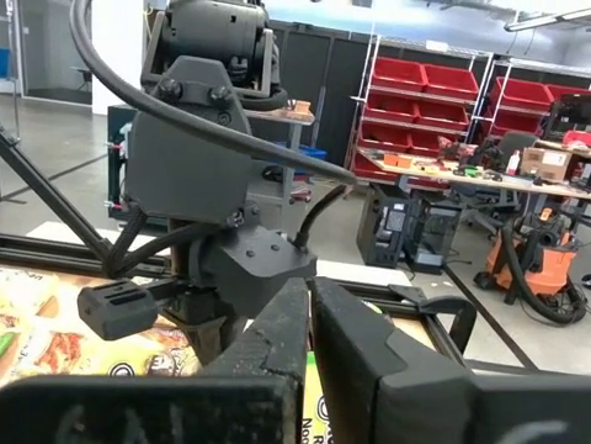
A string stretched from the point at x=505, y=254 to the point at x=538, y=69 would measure 2.83 metres.
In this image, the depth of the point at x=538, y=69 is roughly 4.35 metres.
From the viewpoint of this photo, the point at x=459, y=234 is 3.80 metres away.
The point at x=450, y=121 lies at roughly 4.10 metres from the camera.
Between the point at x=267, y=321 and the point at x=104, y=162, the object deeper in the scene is the point at x=104, y=162.
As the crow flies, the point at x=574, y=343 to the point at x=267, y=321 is 2.84 metres.
